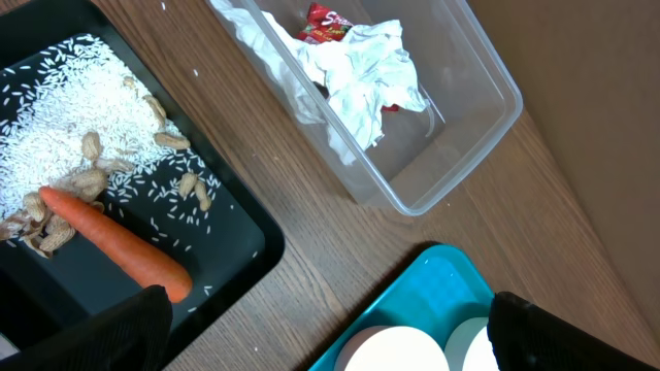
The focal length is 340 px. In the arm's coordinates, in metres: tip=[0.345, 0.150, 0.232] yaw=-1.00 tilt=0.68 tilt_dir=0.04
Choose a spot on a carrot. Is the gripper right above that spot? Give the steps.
Carrot: at (152, 268)
Spot straight below the gripper: (234, 248)
Error right in the picture ≈ -0.066 m
Error up in the picture ≈ -0.012 m
Picture right, in the arm's axes = (cos(yaw), sin(yaw)) = (cos(-1.00), sin(-1.00)) = (0.540, -0.841)
Picture up, in the arm's axes = (-sin(yaw), cos(yaw)) = (0.841, 0.540)
Move = error right · picture right + error up · picture up = -0.066 · (0.540, -0.841) + (-0.012) · (0.841, 0.540) = (-0.046, 0.049) m
Goal = tip + move = (0.345, 0.150) + (-0.046, 0.049) = (0.299, 0.199) m
Distance to move = √((-0.046)² + 0.049²) = 0.067 m
Lined up (within 0.02 m)? 0.067 ≥ 0.02, so no
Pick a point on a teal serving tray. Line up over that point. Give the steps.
Teal serving tray: at (438, 295)
Spot straight below the gripper: (234, 248)
Error right in the picture ≈ 0.234 m
Error up in the picture ≈ -0.058 m
Picture right, in the arm's axes = (cos(yaw), sin(yaw)) = (cos(-1.00), sin(-1.00)) = (0.540, -0.841)
Picture up, in the arm's axes = (-sin(yaw), cos(yaw)) = (0.841, 0.540)
Move = error right · picture right + error up · picture up = 0.234 · (0.540, -0.841) + (-0.058) · (0.841, 0.540) = (0.078, -0.228) m
Goal = tip + move = (0.345, 0.150) + (0.078, -0.228) = (0.423, -0.078) m
Distance to move = √(0.078² + (-0.228)²) = 0.241 m
Lined up before moving (within 0.02 m)? 0.241 ≥ 0.02, so no
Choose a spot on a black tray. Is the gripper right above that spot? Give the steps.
Black tray: at (58, 290)
Spot straight below the gripper: (234, 248)
Error right in the picture ≈ -0.136 m
Error up in the picture ≈ -0.030 m
Picture right, in the arm's axes = (cos(yaw), sin(yaw)) = (cos(-1.00), sin(-1.00)) = (0.540, -0.841)
Picture up, in the arm's axes = (-sin(yaw), cos(yaw)) = (0.841, 0.540)
Move = error right · picture right + error up · picture up = -0.136 · (0.540, -0.841) + (-0.030) · (0.841, 0.540) = (-0.099, 0.098) m
Goal = tip + move = (0.345, 0.150) + (-0.099, 0.098) = (0.246, 0.248) m
Distance to move = √((-0.099)² + 0.098²) = 0.139 m
Lined up (within 0.02 m)? 0.139 ≥ 0.02, so no
